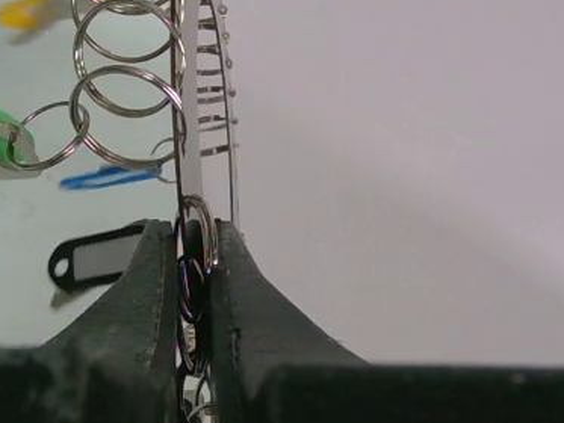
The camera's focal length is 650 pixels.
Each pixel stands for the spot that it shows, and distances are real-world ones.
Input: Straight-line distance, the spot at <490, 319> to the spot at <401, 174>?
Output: 15.7 centimetres.
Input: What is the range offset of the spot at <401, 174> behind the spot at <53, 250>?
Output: 17.4 centimetres.
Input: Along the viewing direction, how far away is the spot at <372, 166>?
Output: 67.2 centimetres.
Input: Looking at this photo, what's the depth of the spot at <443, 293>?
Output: 65.5 centimetres.
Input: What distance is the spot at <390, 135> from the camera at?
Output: 66.5 centimetres.
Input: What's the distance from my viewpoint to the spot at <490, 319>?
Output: 64.3 centimetres.
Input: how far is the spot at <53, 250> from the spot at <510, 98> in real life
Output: 43.4 centimetres.
